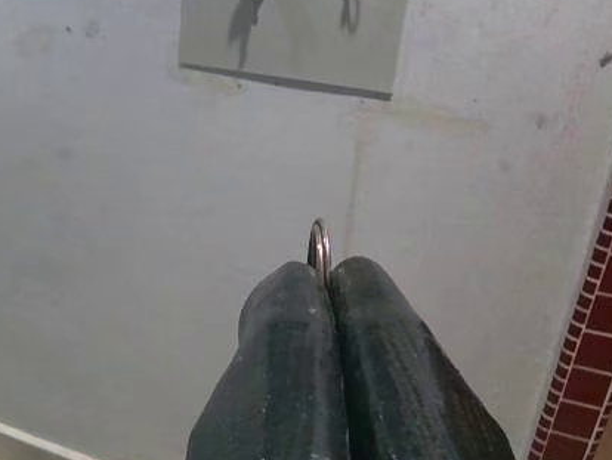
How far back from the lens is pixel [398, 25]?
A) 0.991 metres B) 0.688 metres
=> B
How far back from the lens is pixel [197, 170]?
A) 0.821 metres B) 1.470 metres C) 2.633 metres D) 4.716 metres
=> A
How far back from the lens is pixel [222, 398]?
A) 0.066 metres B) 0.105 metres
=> A
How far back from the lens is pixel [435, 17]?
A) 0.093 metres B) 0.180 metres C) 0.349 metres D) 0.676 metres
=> D
